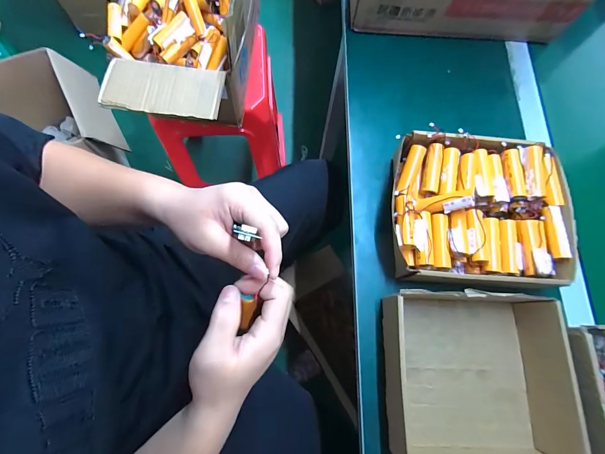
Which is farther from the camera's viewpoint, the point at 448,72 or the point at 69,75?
the point at 69,75

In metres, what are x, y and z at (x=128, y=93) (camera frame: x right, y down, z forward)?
(-0.294, -0.225, 0.509)

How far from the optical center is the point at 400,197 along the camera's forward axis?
404mm

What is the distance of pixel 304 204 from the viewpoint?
0.64 metres

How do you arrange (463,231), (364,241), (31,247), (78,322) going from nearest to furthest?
(31,247) < (78,322) < (463,231) < (364,241)

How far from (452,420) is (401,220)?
259mm

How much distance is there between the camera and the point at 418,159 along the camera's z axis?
0.42 meters

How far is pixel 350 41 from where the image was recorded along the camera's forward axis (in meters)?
0.55

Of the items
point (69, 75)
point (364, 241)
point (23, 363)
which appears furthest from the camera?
point (69, 75)

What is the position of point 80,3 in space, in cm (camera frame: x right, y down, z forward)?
(-94.5, -95.3, 128.1)

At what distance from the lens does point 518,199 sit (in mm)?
404

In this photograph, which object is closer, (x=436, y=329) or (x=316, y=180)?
(x=436, y=329)

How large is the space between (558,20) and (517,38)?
59 mm

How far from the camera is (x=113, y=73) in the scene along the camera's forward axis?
51.9 cm

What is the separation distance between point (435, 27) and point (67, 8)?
1.57 m

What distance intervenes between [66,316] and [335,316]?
2.919ft

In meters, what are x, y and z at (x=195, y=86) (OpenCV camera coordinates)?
(-0.182, -0.239, 0.511)

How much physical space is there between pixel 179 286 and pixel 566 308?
1.725 feet

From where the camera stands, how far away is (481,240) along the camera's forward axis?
0.38 metres

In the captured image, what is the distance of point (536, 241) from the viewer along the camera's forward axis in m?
0.38

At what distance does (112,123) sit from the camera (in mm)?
1160

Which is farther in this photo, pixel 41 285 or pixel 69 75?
pixel 69 75

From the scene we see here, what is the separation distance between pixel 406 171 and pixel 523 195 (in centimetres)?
15.1
